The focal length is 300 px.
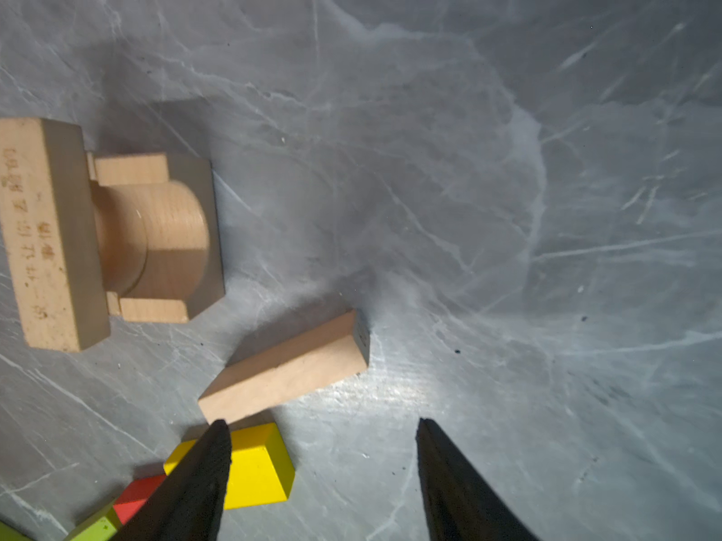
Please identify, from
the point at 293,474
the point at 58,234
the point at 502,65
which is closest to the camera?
the point at 58,234

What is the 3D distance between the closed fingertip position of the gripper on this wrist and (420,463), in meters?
0.03

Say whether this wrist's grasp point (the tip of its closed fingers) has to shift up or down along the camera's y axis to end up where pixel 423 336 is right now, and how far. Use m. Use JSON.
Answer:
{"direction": "up", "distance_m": 0.021}

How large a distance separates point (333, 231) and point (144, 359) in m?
0.12

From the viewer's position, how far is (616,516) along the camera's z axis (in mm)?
150

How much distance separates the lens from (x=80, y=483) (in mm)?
173

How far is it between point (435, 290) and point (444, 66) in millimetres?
79

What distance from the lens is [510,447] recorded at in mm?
146

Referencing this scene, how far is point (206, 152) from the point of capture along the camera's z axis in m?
0.12

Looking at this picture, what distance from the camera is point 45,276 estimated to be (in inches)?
3.63

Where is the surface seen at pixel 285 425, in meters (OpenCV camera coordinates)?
(-0.039, 0.073, 0.152)

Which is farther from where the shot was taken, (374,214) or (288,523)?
(288,523)

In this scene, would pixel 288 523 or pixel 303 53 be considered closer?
pixel 303 53

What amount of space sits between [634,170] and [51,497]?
0.35 m

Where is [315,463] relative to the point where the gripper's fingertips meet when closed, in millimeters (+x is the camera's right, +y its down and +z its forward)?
(-11, 44, 61)

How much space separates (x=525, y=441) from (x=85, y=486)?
0.826 feet

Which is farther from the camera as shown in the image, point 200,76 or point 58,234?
point 200,76

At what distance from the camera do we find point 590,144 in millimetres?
116

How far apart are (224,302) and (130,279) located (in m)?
0.04

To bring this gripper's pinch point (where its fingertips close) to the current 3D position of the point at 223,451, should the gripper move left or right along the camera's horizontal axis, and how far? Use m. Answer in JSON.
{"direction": "left", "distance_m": 0.027}

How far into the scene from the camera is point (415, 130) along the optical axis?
11.8 centimetres

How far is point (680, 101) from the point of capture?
0.11m

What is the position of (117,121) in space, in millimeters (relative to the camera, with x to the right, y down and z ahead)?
(-110, -63, 122)

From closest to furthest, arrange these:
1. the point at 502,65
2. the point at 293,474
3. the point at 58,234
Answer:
1. the point at 58,234
2. the point at 502,65
3. the point at 293,474

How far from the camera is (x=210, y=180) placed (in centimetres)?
12.4

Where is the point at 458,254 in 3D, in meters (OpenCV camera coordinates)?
(0.038, -0.006, 0.127)
